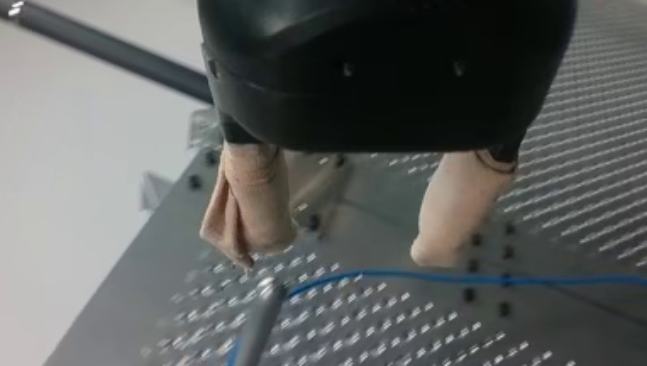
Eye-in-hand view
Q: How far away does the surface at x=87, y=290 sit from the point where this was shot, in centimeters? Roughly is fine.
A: 36 cm.
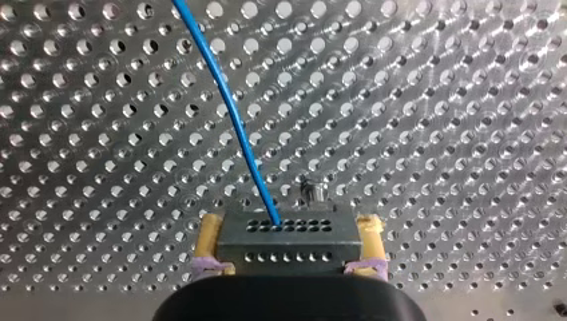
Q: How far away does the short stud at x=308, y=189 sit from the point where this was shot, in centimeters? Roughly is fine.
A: 27 cm.
